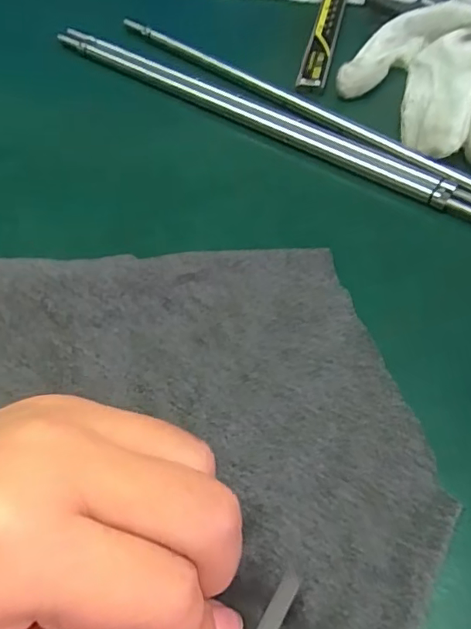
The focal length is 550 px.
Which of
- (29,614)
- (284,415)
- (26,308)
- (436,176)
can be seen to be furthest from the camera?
(436,176)

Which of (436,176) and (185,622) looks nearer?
(185,622)

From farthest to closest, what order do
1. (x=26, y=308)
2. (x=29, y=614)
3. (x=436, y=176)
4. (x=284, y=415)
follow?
1. (x=436, y=176)
2. (x=26, y=308)
3. (x=284, y=415)
4. (x=29, y=614)

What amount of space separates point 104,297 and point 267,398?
0.241 feet

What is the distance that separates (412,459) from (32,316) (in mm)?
147

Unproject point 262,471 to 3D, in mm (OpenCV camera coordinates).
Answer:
(9, 51, 178)

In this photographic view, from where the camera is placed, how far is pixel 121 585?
0.115 metres

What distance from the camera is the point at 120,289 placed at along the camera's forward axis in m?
0.215

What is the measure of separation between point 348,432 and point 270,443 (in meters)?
0.027

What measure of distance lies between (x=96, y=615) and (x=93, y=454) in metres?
0.033

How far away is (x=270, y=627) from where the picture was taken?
5.67 inches

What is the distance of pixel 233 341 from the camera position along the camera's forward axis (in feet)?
0.702

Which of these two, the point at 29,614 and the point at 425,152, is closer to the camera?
the point at 29,614

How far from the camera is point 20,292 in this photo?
21.5 centimetres

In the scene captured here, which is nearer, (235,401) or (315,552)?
(315,552)

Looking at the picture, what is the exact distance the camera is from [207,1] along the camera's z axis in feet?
1.326

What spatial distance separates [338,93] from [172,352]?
19.1 cm

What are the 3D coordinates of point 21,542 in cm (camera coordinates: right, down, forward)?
(-4.2, 4.4, 10.8)

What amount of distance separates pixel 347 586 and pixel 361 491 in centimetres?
2.9

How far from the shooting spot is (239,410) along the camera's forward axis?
0.191 m

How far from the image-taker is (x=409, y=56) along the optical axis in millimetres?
321

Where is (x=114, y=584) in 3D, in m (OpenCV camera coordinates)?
(-0.025, 0.056, 0.114)

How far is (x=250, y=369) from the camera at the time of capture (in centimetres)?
20.6
